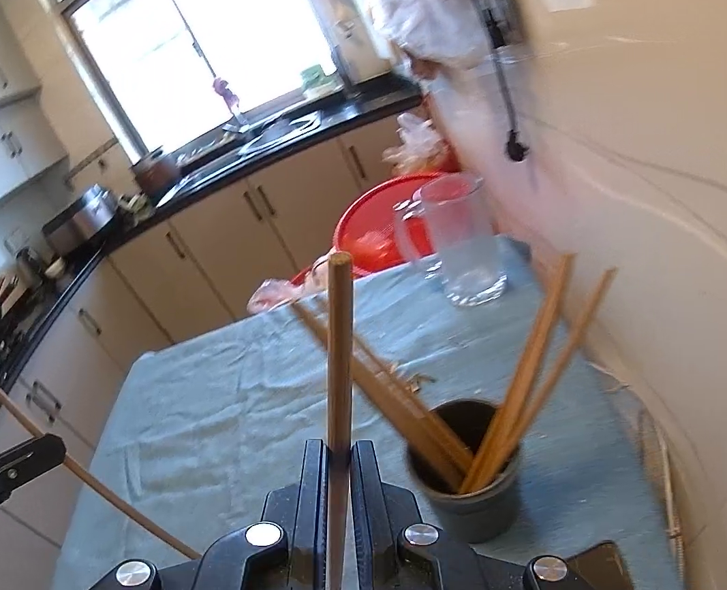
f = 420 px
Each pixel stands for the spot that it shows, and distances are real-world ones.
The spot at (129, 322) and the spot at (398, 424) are 1.67m apart.
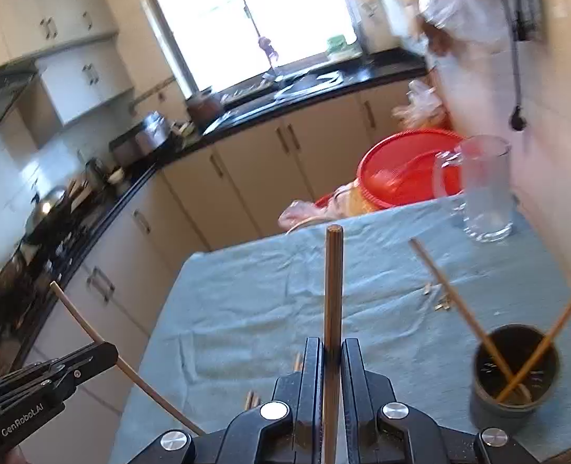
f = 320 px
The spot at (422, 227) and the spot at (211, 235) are 1.55m apart.
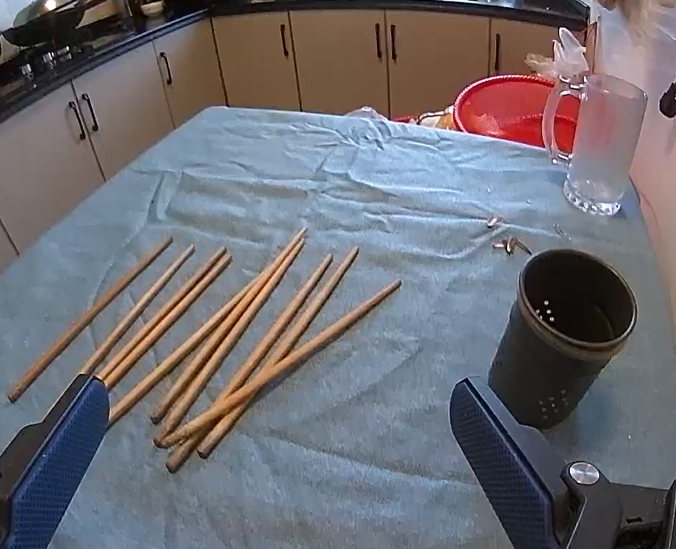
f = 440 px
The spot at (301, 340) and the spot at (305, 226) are 0.15m apart.
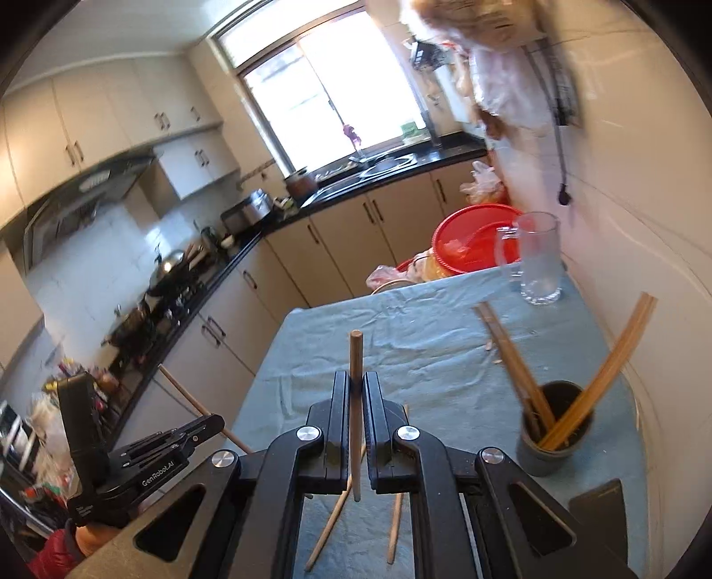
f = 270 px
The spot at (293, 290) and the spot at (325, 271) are 0.28m apart.
